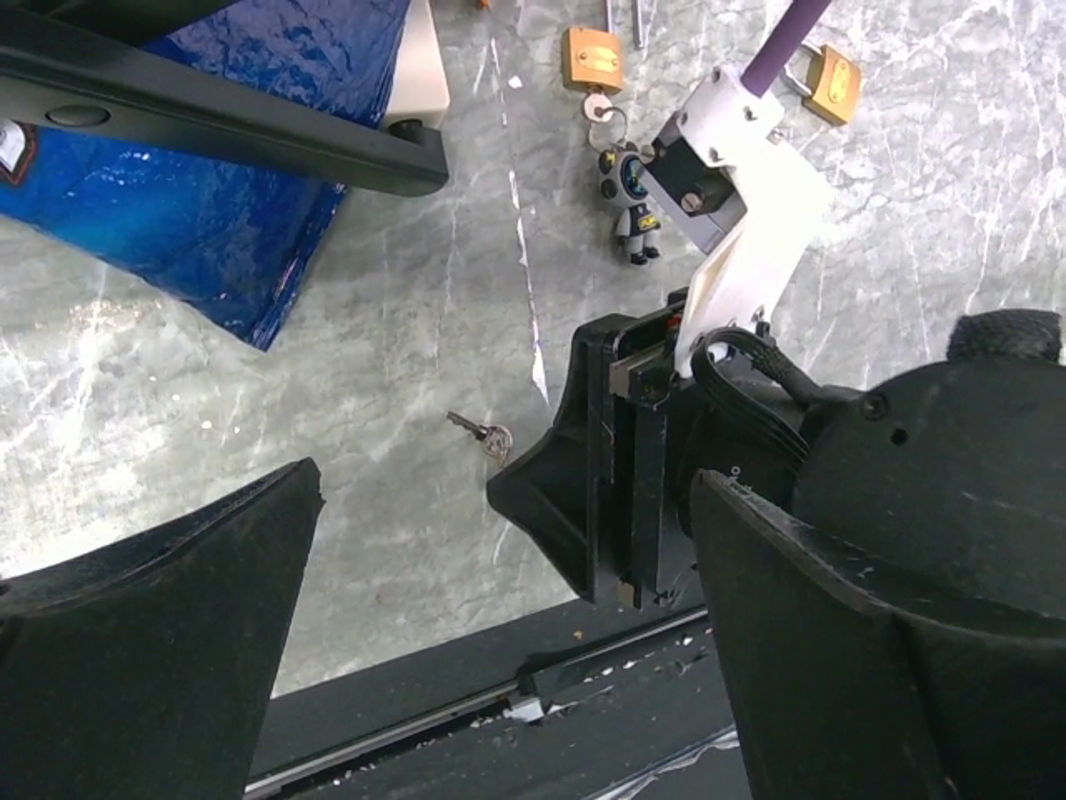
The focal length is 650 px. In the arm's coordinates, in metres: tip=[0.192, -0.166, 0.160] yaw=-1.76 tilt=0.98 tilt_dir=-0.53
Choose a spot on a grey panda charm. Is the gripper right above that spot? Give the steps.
Grey panda charm: at (638, 225)
Going straight down, the gripper lands at: (366, 450)
Offset right in the picture ≈ 0.126 m
Offset up in the picture ≈ 0.111 m
Picture right, in the arm's axes = (cos(yaw), sin(yaw)) = (cos(-1.76), sin(-1.76)) = (-0.188, -0.982)
Picture up, in the arm's axes = (-sin(yaw), cos(yaw)) = (0.982, -0.188)
Move = offset right × picture right + offset up × picture up = 0.126 × (-0.188, -0.982) + 0.111 × (0.982, -0.188) = (0.085, -0.145) m
New position = tip + move = (0.192, -0.166) + (0.085, -0.145) = (0.277, -0.311) m
Length of the move = √(0.085² + (-0.145)²) = 0.168 m
Lined up (within 0.02 m)? 0.168 ≥ 0.02, so no
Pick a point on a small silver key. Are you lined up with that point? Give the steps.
Small silver key: at (493, 437)
Going straight down, the gripper lands at: (366, 450)
Offset right in the picture ≈ 0.059 m
Offset up in the picture ≈ 0.006 m
Picture right, in the arm's axes = (cos(yaw), sin(yaw)) = (cos(-1.76), sin(-1.76)) = (-0.188, -0.982)
Picture up, in the arm's axes = (-sin(yaw), cos(yaw)) = (0.982, -0.188)
Move = offset right × picture right + offset up × picture up = 0.059 × (-0.188, -0.982) + 0.006 × (0.982, -0.188) = (-0.005, -0.059) m
New position = tip + move = (0.192, -0.166) + (-0.005, -0.059) = (0.187, -0.225) m
Length of the move = √((-0.005)² + (-0.059)²) = 0.059 m
Lined up (within 0.02 m)? 0.059 ≥ 0.02, so no
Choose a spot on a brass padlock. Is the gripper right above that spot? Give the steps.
Brass padlock: at (835, 79)
Going straight down, the gripper lands at: (366, 450)
Offset right in the picture ≈ 0.266 m
Offset up in the picture ≈ 0.219 m
Picture right, in the arm's axes = (cos(yaw), sin(yaw)) = (cos(-1.76), sin(-1.76)) = (-0.188, -0.982)
Picture up, in the arm's axes = (-sin(yaw), cos(yaw)) = (0.982, -0.188)
Move = offset right × picture right + offset up × picture up = 0.266 × (-0.188, -0.982) + 0.219 × (0.982, -0.188) = (0.165, -0.302) m
New position = tip + move = (0.192, -0.166) + (0.165, -0.302) = (0.357, -0.468) m
Length of the move = √(0.165² + (-0.302)²) = 0.344 m
Lined up (within 0.02 m)? 0.344 ≥ 0.02, so no
